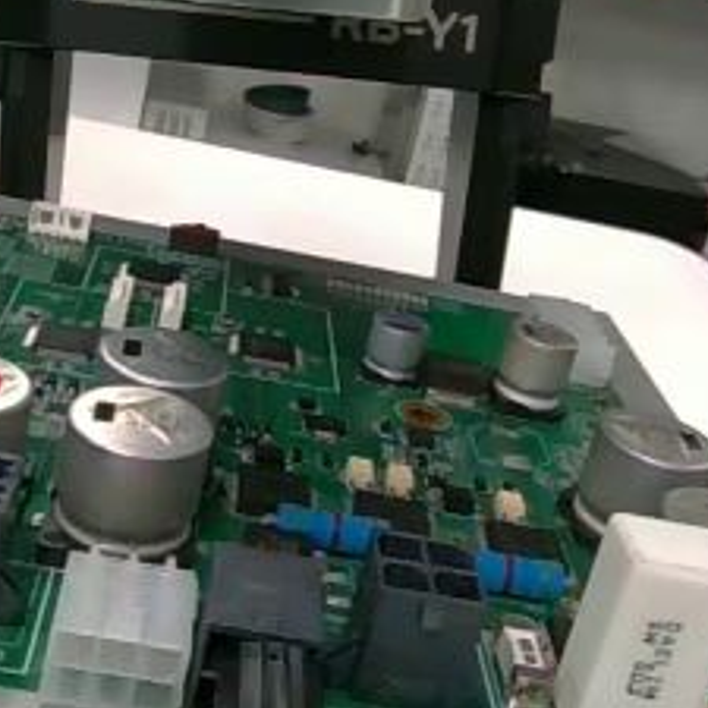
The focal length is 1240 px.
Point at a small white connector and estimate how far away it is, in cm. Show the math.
Location: (121, 637)
Opposite edges: (54, 624), (190, 648)
Apparent size = √((190 − 54)² + (648 − 624)²) = 138 px
Actual size ≈ 1.4 cm
Distance = focal length × actual size ÷ apparent size = 1240 × 1.4 ÷ 138 = 12.6 cm
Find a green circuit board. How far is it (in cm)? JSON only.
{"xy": [319, 407], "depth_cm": 20.6}
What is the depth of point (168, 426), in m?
0.155
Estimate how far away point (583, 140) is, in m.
2.874
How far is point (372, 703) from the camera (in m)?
0.136
